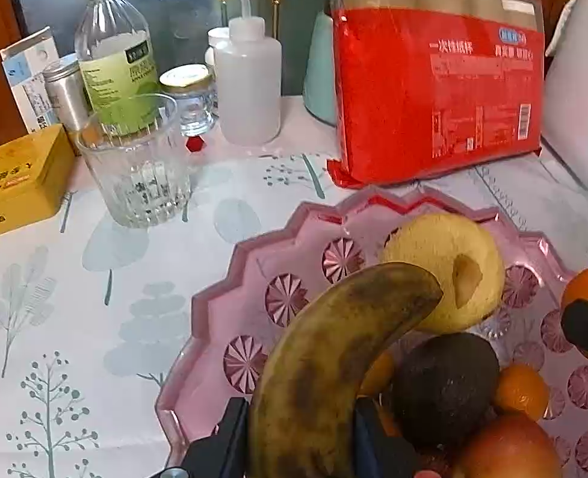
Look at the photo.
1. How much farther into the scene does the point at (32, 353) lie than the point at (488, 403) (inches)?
2.0
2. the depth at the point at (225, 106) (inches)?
13.4
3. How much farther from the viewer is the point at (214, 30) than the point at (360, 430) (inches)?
9.5
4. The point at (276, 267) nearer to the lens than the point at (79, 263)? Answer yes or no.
Yes
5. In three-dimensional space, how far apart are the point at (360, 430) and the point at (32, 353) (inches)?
9.7
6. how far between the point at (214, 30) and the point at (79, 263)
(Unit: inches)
10.2
